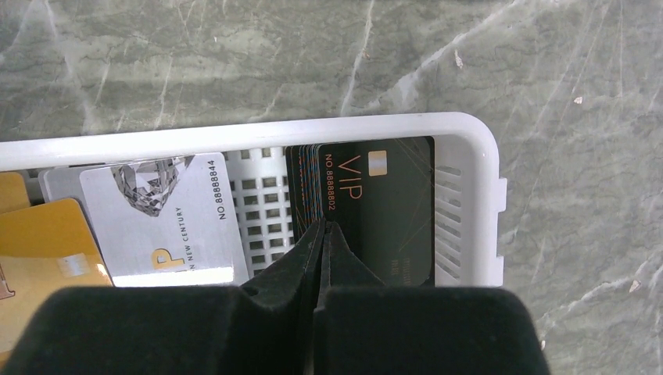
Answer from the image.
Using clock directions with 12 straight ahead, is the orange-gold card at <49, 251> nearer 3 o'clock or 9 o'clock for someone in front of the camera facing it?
3 o'clock
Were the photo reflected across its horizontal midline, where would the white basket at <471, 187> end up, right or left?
Right
